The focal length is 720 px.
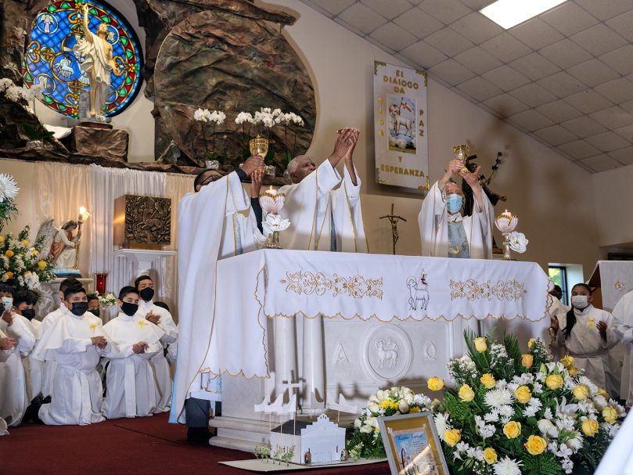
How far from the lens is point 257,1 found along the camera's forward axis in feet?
44.6

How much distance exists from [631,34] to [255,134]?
6.61 metres

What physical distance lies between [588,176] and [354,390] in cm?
1312

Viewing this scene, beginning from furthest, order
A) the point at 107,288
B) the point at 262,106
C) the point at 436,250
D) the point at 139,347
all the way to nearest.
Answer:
the point at 262,106 > the point at 107,288 > the point at 139,347 > the point at 436,250

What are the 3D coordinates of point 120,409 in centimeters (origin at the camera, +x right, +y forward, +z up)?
(-231, 852, -203)

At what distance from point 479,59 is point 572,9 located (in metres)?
2.29

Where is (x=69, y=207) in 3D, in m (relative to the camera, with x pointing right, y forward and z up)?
(-3.79, 11.09, 0.46)

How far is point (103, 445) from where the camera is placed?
5695 mm

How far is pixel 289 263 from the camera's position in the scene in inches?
192

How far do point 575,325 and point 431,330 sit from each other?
414 cm

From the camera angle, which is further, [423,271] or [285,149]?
[285,149]

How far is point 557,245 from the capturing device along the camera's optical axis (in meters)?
16.0

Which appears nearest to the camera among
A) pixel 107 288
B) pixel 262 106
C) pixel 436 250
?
pixel 436 250

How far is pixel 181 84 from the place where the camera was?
41.3 ft

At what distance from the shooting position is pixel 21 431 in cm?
705

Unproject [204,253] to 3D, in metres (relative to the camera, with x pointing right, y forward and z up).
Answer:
(-0.89, 5.72, -0.12)

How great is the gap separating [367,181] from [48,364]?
754cm

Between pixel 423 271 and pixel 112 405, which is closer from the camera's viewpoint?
pixel 423 271

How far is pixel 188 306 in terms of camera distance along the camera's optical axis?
18.9 feet

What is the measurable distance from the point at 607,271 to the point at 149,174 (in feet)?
23.5

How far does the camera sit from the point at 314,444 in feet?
14.6

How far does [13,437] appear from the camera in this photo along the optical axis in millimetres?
6480

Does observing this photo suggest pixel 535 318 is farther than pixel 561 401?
Yes
